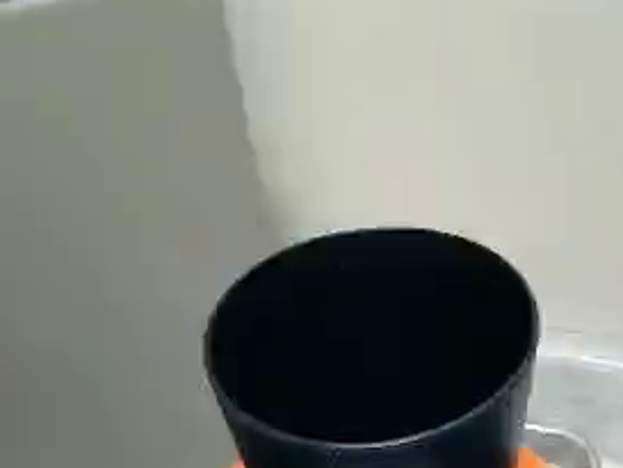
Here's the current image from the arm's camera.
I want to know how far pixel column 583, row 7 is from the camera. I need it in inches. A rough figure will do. 12 inches
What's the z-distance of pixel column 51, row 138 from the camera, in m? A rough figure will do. 0.23 meters
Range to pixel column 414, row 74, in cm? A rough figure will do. 35 centimeters
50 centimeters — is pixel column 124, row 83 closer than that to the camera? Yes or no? yes
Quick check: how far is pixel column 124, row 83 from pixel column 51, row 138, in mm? 44 millimeters
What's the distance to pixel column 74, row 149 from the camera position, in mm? 236 millimeters
